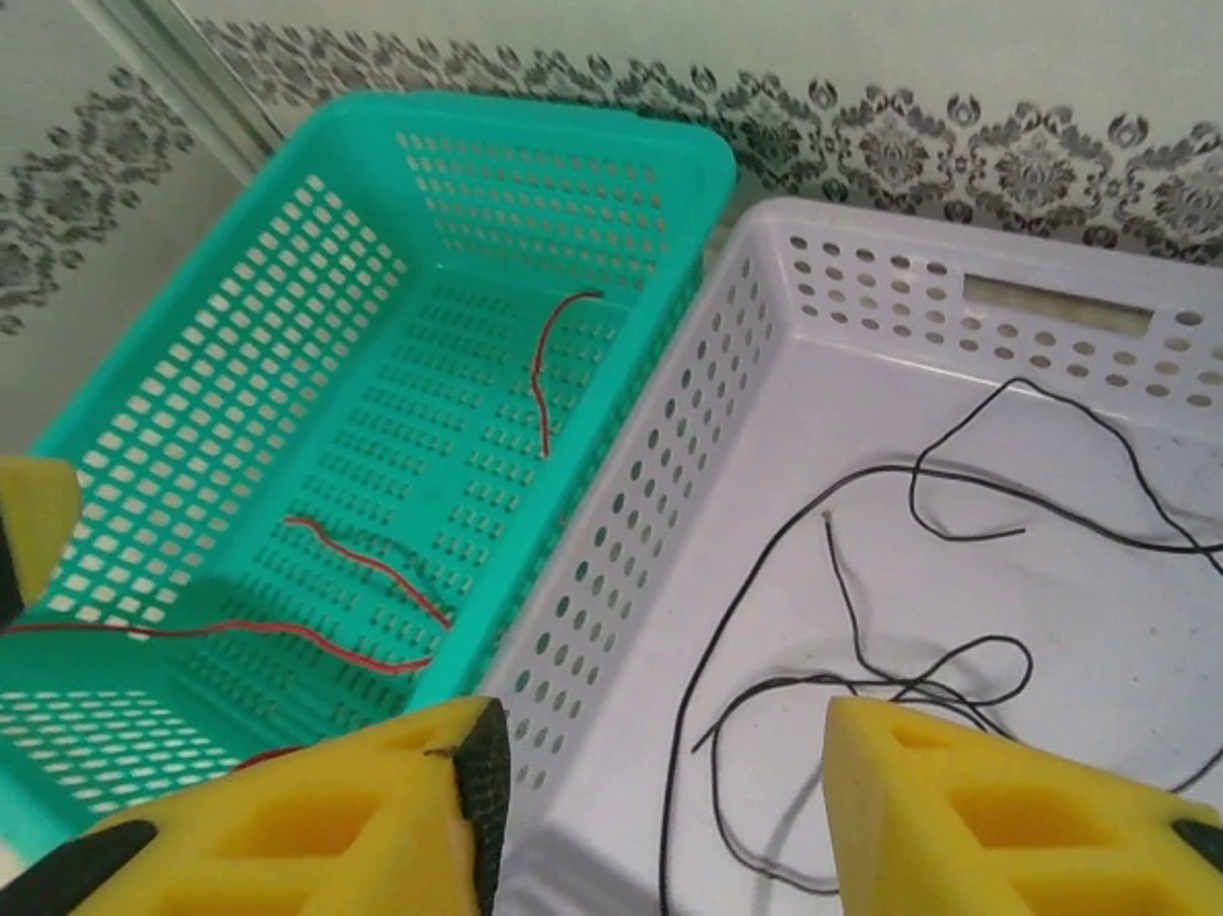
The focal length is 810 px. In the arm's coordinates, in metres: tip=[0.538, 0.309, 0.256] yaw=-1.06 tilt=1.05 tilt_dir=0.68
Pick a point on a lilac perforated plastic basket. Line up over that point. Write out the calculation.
Lilac perforated plastic basket: at (639, 527)
Spot straight below the gripper: (852, 877)
Offset right in the picture ≈ -0.065 m
Offset up in the picture ≈ 0.123 m
Picture right, in the arm's axes = (cos(yaw), sin(yaw)) = (cos(-1.06), sin(-1.06)) = (0.489, -0.872)
Picture up, in the arm's axes = (-sin(yaw), cos(yaw)) = (0.872, 0.489)
Move = offset right × picture right + offset up × picture up = -0.065 × (0.489, -0.872) + 0.123 × (0.872, 0.489) = (0.075, 0.117) m
Goal = tip + move = (0.538, 0.309) + (0.075, 0.117) = (0.613, 0.426) m
Length of the move = √(0.075² + 0.117²) = 0.139 m
Lined up already (within 0.02 m)? 0.139 ≥ 0.02, so no
